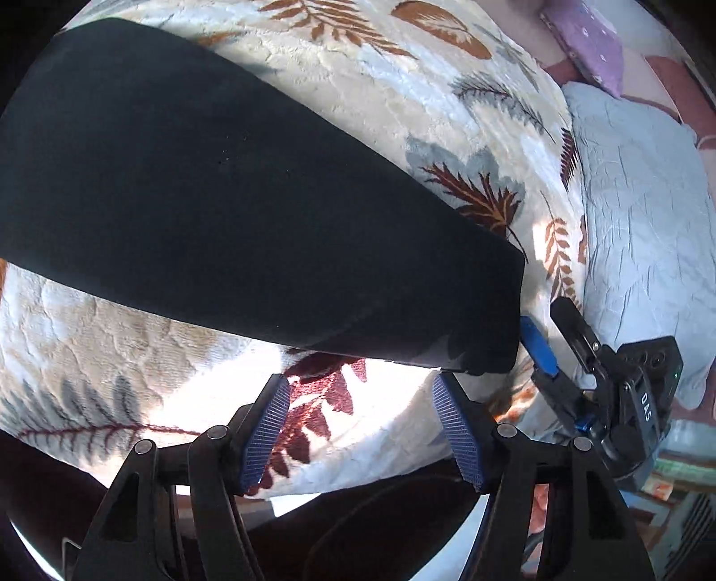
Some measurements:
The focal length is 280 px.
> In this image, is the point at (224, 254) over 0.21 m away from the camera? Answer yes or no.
no
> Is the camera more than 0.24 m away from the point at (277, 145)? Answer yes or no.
no
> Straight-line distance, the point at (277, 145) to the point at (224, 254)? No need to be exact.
0.08 m
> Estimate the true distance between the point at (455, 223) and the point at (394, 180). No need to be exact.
0.06 m
